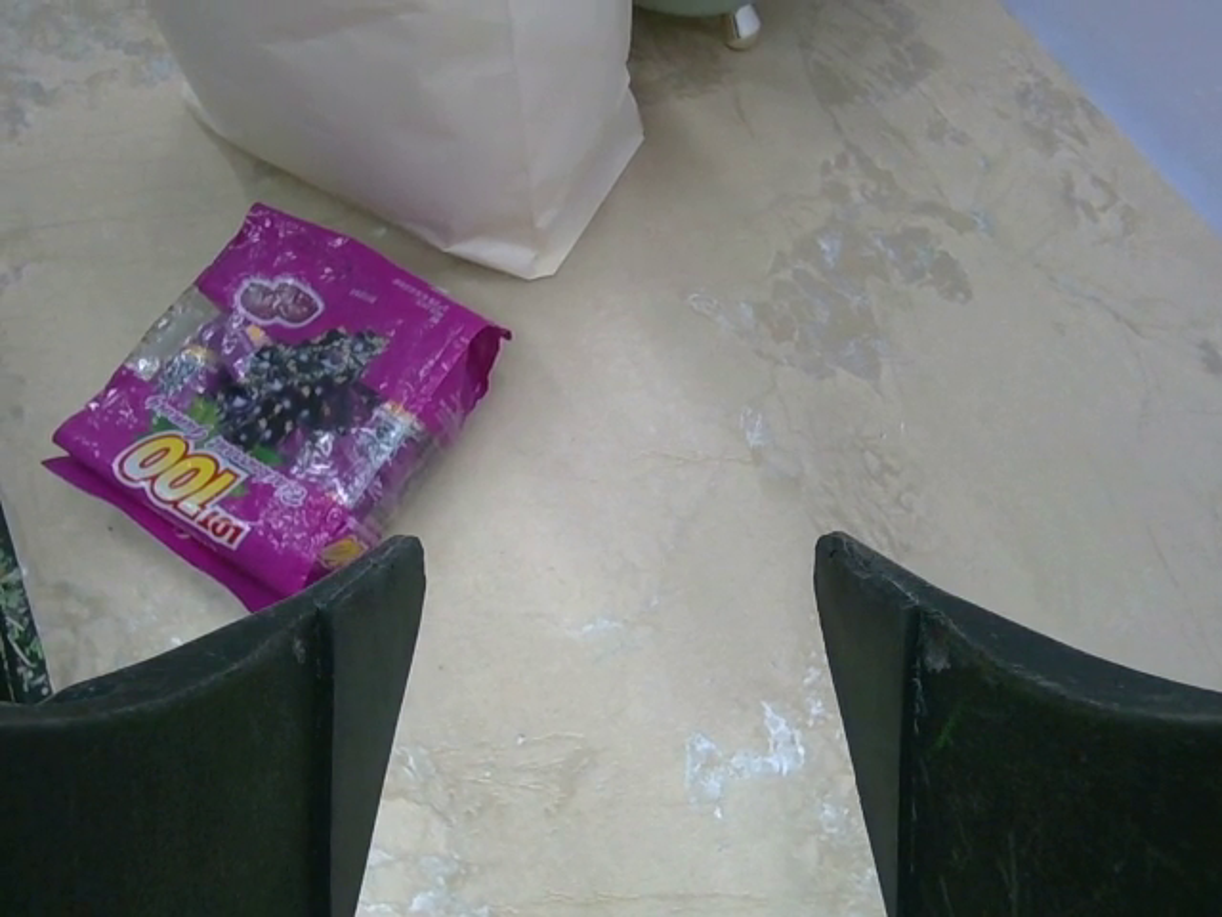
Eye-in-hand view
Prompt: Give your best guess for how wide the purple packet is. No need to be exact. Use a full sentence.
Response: The span of the purple packet from edge to edge is 144 millimeters.

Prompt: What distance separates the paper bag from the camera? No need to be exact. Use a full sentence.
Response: As far as I can tell, the paper bag is 319 millimeters from the camera.

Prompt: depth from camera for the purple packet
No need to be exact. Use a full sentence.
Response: The picture puts the purple packet at a depth of 331 millimeters.

